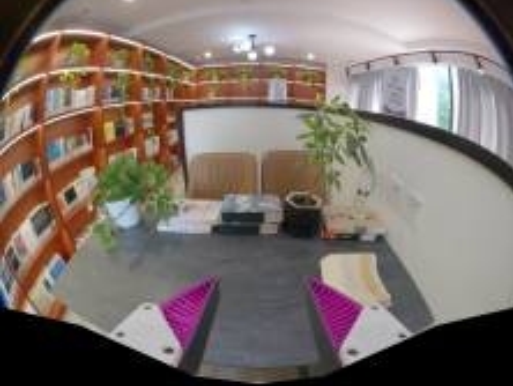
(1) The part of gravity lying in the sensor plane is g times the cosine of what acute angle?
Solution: 26°
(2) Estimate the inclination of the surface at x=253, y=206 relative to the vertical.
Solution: 89°
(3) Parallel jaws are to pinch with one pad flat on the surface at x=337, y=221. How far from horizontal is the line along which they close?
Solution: 87°
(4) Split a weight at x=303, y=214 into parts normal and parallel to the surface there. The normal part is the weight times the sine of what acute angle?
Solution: 6°
